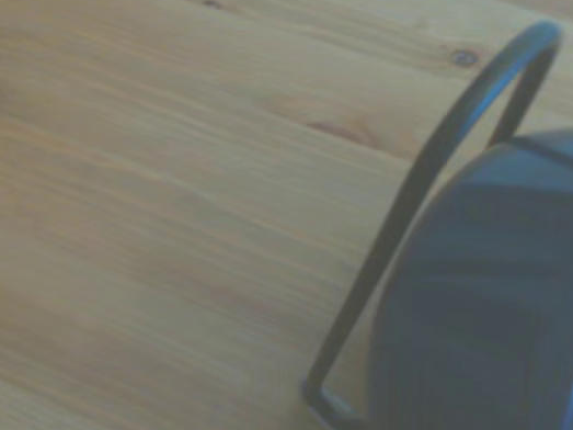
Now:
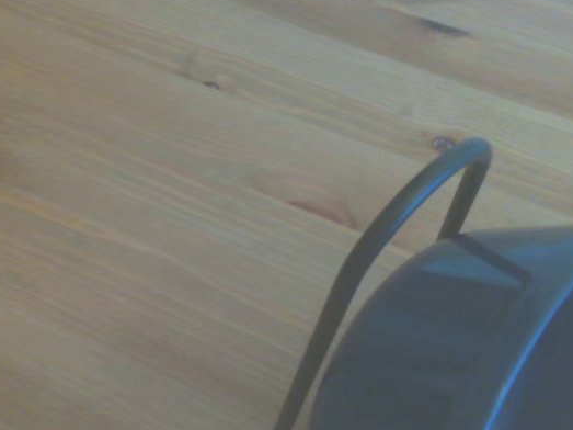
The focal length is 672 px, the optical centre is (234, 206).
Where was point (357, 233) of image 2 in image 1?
[381, 152]
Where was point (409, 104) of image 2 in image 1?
[423, 18]
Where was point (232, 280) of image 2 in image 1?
[253, 205]
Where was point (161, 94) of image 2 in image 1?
[161, 16]
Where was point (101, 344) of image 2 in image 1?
[121, 276]
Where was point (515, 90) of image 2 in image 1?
[531, 0]
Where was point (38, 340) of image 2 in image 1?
[54, 274]
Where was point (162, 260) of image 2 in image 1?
[178, 188]
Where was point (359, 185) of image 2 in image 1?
[378, 103]
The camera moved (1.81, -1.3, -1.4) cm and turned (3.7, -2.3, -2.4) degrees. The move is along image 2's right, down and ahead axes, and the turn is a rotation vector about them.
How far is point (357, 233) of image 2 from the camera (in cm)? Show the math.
Same point in image 1: (381, 152)
Lens distortion: small
Corrected for the turn = (381, 152) rotated by (-3.7, 2.3, 2.4) degrees = (410, 202)
Disparity in x = 410 - 357 = 53 px
Pixels from centre = 410 - 234 = 176 px
Depth = (focal length * move right - pixels from centre * move ahead) / disparity = (672 * 1.81 - 176 * (-1.4)) / 53 = (1216.32 - (-246.4)) / 53 = 1462.72 / 53 = 27.6 cm
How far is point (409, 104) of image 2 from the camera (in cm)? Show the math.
Same point in image 1: (423, 18)
Lens distortion: small
Corrected for the turn = (423, 18) rotated by (-3.7, 2.3, 2.4) degrees = (456, 71)
Disparity in x = 456 - 409 = 47 px
Pixels from centre = 456 - 234 = 222 px
Depth = (focal length * move right - pixels from centre * move ahead) / disparity = (672 * 1.81 - 222 * (-1.4)) / 47 = (1216.32 - (-310.8)) / 47 = 1527.12 / 47 = 32.5 cm
